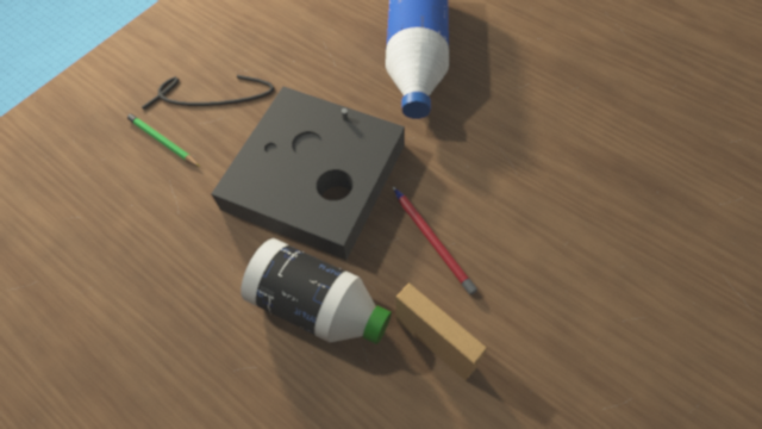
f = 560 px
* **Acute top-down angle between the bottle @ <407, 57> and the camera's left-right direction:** 87°
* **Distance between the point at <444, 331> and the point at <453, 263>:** 10 cm
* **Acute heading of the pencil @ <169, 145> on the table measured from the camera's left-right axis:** 37°
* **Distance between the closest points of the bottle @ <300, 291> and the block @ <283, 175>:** 2 cm
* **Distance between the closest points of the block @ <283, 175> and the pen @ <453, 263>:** 1 cm
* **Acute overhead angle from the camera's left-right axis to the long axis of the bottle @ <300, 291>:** 26°
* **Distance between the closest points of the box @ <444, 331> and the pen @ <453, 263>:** 5 cm
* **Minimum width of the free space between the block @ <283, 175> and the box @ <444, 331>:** 8 cm
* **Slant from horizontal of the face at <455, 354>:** 89°
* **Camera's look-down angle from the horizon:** 61°
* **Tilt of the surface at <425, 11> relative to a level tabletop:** 12°
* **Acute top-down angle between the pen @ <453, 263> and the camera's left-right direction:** 57°
